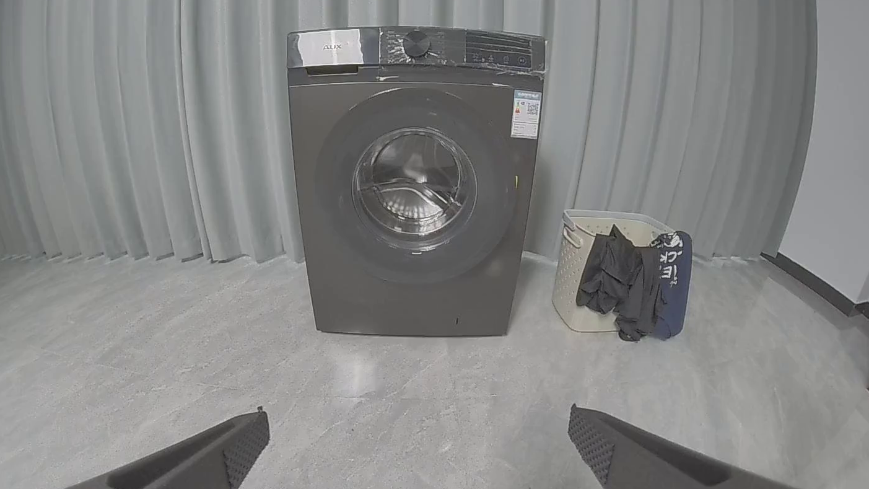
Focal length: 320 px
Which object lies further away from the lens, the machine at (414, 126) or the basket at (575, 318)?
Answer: The basket.
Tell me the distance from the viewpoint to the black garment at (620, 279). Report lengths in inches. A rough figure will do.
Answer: 31 inches.
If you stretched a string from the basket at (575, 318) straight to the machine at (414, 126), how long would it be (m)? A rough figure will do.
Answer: 0.77 metres.
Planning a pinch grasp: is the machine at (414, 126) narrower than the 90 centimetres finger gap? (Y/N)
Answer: Y.
